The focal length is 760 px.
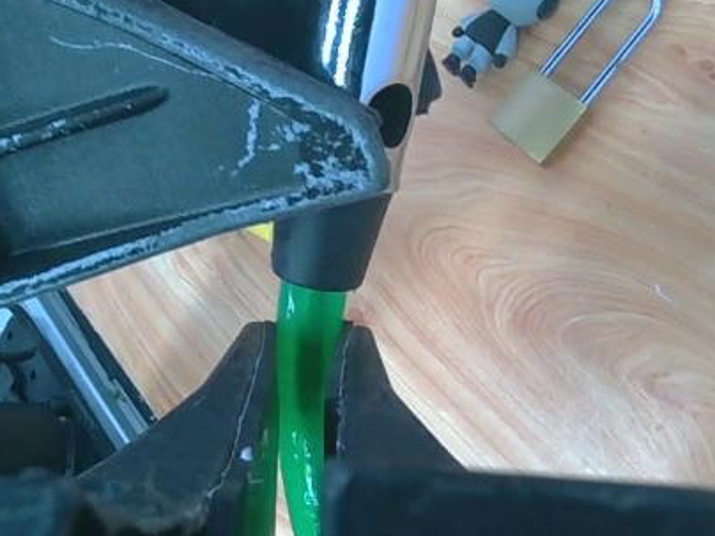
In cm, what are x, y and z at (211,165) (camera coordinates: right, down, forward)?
(-2.3, -1.6, 11.6)

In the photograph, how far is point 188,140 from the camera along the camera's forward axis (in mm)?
115

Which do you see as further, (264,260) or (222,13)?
(264,260)

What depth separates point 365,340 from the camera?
131 mm

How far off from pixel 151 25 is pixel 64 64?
1.7cm

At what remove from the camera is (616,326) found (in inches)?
10.40

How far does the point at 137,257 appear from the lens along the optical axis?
0.121 m

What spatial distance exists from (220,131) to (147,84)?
0.013 meters

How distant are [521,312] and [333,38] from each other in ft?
0.617

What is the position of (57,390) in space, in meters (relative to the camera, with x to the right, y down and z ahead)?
(-0.176, 0.071, 0.439)

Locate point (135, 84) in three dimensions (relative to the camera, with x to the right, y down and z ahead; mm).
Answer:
(-33, -28, 112)

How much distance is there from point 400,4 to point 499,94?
0.197 m

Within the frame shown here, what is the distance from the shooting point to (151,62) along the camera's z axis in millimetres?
110

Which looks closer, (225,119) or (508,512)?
(508,512)

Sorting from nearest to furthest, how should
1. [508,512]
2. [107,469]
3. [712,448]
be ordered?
[508,512], [107,469], [712,448]

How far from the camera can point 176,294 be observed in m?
0.404

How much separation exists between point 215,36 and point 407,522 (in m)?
0.092

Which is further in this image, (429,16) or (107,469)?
(429,16)

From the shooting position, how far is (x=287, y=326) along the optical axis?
0.133 metres

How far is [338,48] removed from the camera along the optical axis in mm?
116

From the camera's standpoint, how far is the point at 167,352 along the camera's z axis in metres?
0.401

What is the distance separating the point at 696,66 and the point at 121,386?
32.8 cm

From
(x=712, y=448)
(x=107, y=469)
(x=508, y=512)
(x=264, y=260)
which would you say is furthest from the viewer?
(x=264, y=260)
